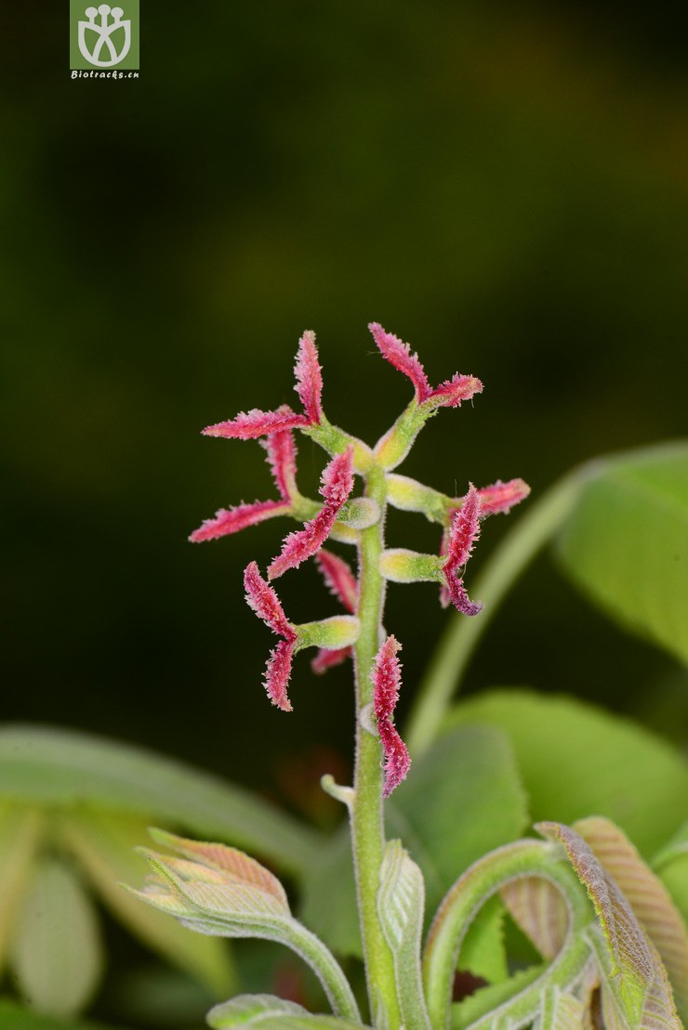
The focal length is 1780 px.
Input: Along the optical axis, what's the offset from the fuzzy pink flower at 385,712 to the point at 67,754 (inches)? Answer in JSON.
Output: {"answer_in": 3.3}
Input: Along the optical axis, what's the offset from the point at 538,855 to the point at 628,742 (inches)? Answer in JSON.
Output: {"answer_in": 2.7}
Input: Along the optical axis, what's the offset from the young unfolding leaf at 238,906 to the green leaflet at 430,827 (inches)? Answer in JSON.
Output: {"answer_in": 1.8}
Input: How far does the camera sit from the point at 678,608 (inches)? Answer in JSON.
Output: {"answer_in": 9.5}
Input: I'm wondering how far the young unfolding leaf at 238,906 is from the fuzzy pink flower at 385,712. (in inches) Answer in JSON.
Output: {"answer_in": 1.0}
